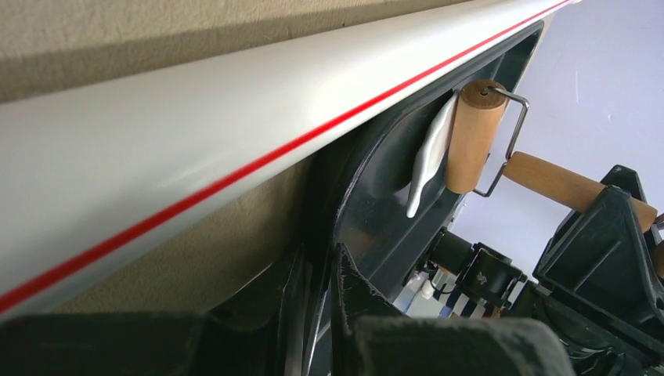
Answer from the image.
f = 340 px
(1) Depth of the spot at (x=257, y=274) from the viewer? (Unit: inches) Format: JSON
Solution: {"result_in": 5.3}
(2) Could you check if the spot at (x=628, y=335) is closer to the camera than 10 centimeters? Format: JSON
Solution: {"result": false}
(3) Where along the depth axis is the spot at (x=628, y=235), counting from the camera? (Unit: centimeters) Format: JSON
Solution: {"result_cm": 20.5}
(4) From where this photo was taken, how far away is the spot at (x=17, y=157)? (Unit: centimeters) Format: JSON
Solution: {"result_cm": 4.0}
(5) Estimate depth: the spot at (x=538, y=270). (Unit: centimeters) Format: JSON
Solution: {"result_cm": 24.9}
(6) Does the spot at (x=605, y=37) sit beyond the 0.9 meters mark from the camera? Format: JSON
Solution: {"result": false}
